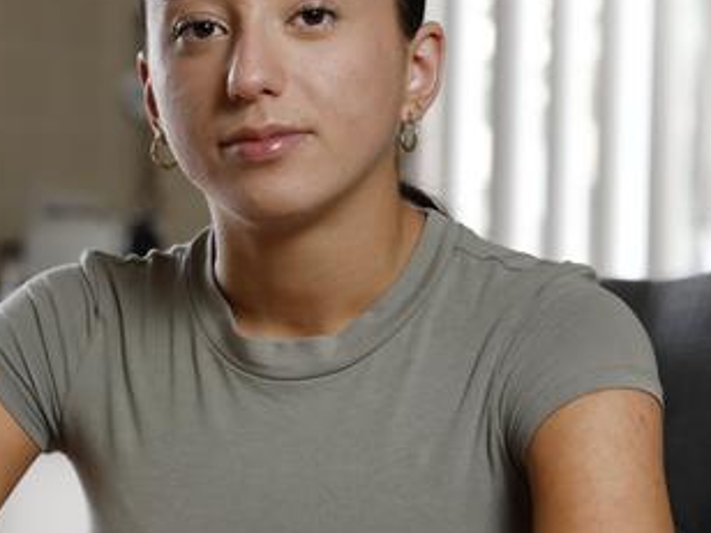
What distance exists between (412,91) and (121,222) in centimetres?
261

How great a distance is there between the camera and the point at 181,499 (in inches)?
62.5

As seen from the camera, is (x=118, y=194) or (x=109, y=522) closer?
(x=109, y=522)

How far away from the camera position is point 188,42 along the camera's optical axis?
5.00ft

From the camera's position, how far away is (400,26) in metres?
1.63

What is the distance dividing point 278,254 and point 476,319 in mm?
150

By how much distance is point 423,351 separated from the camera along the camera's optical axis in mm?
1600

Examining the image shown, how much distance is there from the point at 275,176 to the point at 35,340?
28 cm

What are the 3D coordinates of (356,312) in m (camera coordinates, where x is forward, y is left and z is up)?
(1.64, 0.00, -0.03)

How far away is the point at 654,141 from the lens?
4.80 m

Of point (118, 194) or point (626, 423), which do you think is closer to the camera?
point (626, 423)

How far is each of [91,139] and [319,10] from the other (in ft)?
9.70

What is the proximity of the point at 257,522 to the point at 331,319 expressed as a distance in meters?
0.16

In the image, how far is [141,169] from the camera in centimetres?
453

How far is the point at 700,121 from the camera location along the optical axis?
4897 millimetres

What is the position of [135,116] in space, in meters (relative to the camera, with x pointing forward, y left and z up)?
(4.48, 0.44, 0.30)

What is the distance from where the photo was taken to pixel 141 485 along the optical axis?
160 cm

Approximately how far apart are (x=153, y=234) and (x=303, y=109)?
9.26 feet

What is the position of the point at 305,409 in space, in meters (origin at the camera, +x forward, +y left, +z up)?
(1.59, 0.04, -0.10)

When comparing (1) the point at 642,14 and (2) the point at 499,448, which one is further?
(1) the point at 642,14

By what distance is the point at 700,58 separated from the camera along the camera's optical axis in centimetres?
493
